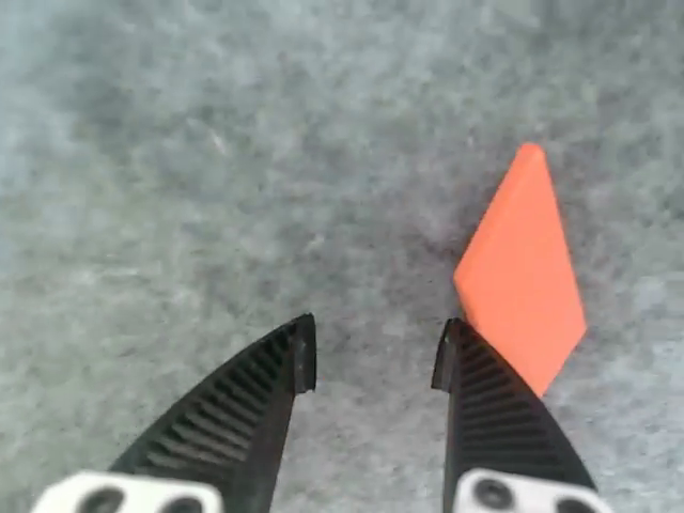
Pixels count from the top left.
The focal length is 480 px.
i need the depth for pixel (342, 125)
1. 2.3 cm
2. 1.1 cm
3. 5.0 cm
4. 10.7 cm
4

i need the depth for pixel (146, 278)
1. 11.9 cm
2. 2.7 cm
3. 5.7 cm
1

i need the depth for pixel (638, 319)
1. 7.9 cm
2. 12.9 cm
2

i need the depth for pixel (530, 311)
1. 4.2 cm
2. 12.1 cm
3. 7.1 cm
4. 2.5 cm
2

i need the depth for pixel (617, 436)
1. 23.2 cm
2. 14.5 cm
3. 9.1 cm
2

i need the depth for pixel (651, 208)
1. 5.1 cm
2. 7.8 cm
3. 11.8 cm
3

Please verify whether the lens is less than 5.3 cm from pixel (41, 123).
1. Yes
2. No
2

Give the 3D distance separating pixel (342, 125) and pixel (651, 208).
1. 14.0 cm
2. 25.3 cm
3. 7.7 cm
3

